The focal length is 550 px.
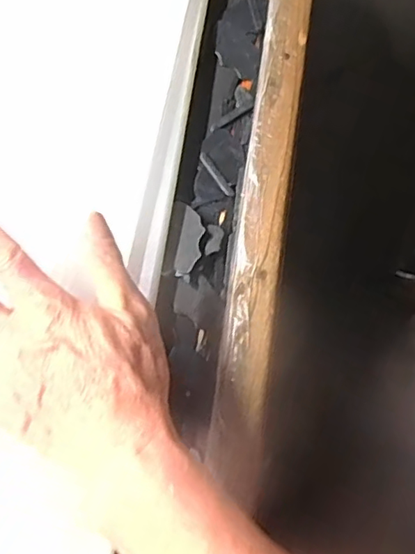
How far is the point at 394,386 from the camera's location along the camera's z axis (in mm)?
1455

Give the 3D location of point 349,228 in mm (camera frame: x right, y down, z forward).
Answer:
(420, -144, 1569)

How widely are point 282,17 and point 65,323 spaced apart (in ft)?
0.998

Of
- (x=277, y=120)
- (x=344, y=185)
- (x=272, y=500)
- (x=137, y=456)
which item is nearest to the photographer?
(x=137, y=456)

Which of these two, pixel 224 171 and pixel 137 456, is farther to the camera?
pixel 224 171

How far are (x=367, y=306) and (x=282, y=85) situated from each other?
47.09 inches

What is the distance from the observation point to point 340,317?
1.521 m

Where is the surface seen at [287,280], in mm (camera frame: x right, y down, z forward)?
(227, 8, 1516)

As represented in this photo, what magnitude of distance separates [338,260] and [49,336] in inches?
52.84

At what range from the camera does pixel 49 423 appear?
29.8 centimetres

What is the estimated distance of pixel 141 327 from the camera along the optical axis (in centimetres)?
31.1

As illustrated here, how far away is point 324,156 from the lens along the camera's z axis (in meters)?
1.566

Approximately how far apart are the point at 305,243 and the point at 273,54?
116.1cm

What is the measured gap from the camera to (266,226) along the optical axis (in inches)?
15.75

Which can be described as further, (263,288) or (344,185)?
(344,185)

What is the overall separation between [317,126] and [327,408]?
2.601 feet

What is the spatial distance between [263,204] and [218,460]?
18.0 centimetres

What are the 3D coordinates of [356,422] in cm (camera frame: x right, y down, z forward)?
(39.5, 38.1, 142.0)

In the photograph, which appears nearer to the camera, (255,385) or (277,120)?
(255,385)

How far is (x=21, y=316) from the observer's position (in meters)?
0.307

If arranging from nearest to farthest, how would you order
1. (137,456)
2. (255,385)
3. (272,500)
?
(137,456)
(255,385)
(272,500)

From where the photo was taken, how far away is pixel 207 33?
44.8cm

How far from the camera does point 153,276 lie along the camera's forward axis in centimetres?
38.9
